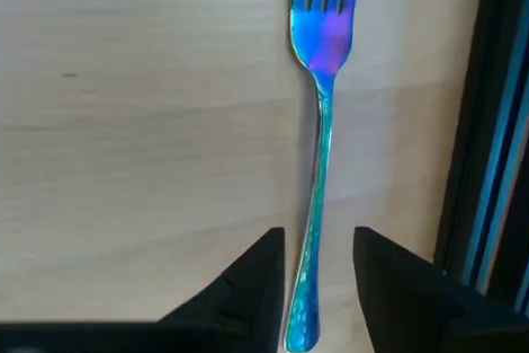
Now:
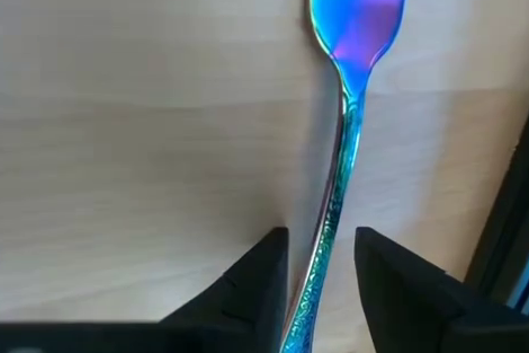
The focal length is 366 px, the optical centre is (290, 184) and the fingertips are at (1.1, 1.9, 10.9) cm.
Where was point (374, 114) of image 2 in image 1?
[342, 107]
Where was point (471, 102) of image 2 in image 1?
[413, 95]
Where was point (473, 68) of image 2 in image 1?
[410, 70]
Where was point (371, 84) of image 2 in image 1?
[337, 85]
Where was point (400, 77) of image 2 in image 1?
[357, 77]
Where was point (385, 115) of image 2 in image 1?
[349, 109]
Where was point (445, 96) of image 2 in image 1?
[393, 91]
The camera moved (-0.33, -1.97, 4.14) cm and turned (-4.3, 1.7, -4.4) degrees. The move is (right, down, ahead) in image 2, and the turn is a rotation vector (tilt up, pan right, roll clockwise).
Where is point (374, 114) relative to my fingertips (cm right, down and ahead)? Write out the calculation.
Same point in image 1: (342, 107)
Lens distortion: small
Corrected for the turn = (342, 107) rotated by (4.3, -1.7, 4.4) degrees = (339, 82)
Parallax in x = 339 - 374 = -35 px
Pixels from centre = 339 - 290 = 49 px
Depth = (focal length × move right - pixels from centre × move ahead) / parallax = (366 × (-0.33) - 49 × 4.14) / (-35) = (-120.78 - 202.86) / (-35) = -323.64 / (-35) = 9.2 cm
Right of the camera = (x - centre x) × depth / focal length = (374 - 290) × 9.2 / 366 = 2.1 cm
Down from the camera = (y - centre y) × depth / focal length = (114 - 184) × 9.2 / 366 = -1.8 cm
Offset = (right, down, depth) - fingertips = (2.1, -1.8, 9.2) - (1.1, 1.9, 10.9) = (1.0, -3.7, -1.7) cm
Would the fingertips close on that exact spot? no
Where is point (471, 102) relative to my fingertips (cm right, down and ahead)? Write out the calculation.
Same point in image 1: (413, 95)
Lens distortion: small
Corrected for the turn = (413, 95) rotated by (4.3, -1.7, 4.4) degrees = (411, 76)
Parallax in x = 411 - 471 = -60 px
Pixels from centre = 411 - 290 = 121 px
Depth = (focal length × move right - pixels from centre × move ahead) / parallax = (366 × (-0.33) - 121 × 4.14) / (-60) = (-120.78 - 500.94) / (-60) = -621.72 / (-60) = 10.4 cm
Right of the camera = (x - centre x) × depth / focal length = (471 - 290) × 10.4 / 366 = 5.1 cm
Down from the camera = (y - centre y) × depth / focal length = (102 - 184) × 10.4 / 366 = -2.3 cm
Offset = (right, down, depth) - fingertips = (5.1, -2.3, 10.4) - (1.1, 1.9, 10.9) = (4.0, -4.2, -0.5) cm
Would the fingertips close on that exact spot? no
